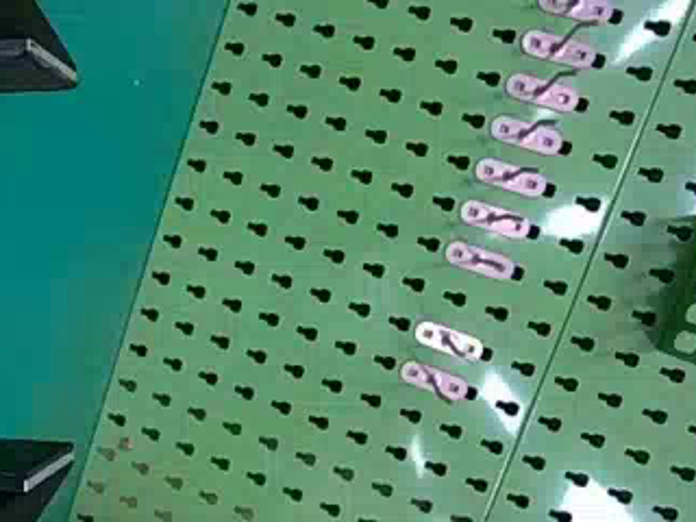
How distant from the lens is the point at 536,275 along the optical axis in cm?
67.9

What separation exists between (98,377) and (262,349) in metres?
0.253

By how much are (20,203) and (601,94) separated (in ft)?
2.350

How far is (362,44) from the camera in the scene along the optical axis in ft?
2.294

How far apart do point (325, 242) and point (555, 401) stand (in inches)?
15.57

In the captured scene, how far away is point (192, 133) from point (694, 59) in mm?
699

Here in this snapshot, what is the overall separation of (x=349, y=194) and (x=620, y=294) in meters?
0.398

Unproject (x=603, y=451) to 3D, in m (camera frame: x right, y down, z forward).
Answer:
(0.355, 0.266, 0.683)

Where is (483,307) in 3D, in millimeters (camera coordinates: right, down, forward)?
(190, 66, 685)

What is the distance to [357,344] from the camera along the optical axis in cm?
69.7

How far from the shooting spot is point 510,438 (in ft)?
2.267

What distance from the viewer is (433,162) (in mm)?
681

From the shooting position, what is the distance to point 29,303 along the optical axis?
17.99 inches

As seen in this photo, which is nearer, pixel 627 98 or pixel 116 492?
pixel 627 98

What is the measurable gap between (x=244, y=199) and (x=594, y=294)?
1.683ft

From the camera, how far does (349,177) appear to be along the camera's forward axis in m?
0.687

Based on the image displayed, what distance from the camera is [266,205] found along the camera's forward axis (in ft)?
2.279

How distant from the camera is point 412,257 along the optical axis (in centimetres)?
68.7

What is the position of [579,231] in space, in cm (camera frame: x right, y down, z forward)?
(31.6, -4.0, 67.4)

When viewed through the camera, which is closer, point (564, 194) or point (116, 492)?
point (564, 194)
